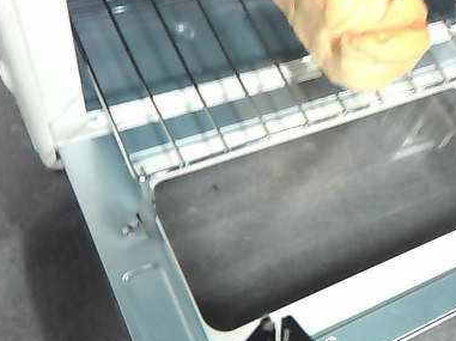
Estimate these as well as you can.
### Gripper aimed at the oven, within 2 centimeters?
No

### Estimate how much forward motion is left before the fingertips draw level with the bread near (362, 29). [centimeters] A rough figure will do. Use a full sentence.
The fingertips would draw level with the bread near (362, 29) after a forward move of 16 centimeters.

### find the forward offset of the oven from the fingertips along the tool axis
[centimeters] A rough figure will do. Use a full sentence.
Moving straight along its axis, the tool tip reaches the level of the oven after 21 centimeters.

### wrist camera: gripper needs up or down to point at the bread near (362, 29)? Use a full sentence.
Per the wrist feed, pointing the jaws at the bread near (362, 29) needs a move up.

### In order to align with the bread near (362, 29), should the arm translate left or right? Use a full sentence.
The bread near (362, 29) lies to the gripper's right.

